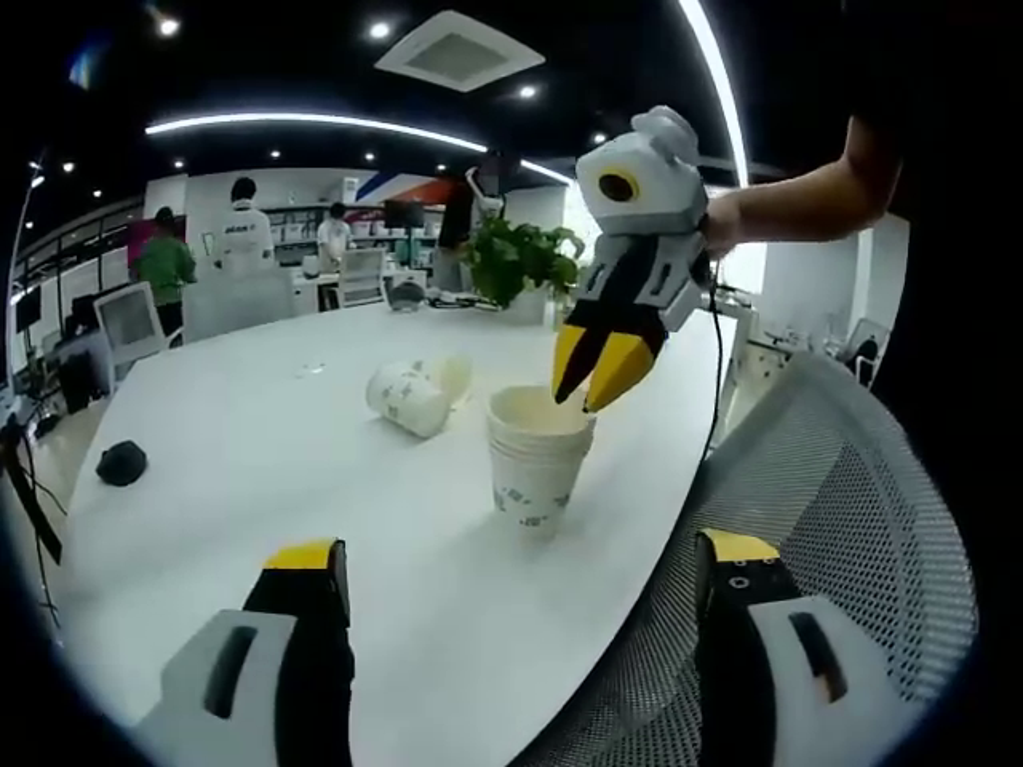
Is the cup under 3 cm across? Answer: No
Hey, how would you shift the plant at pixel (505, 256) so it ends up where the cup at pixel (541, 438) is? Use the camera's left/right, up/down and forward/back. Answer: Right by 4.5 cm, down by 34.7 cm and back by 61.7 cm
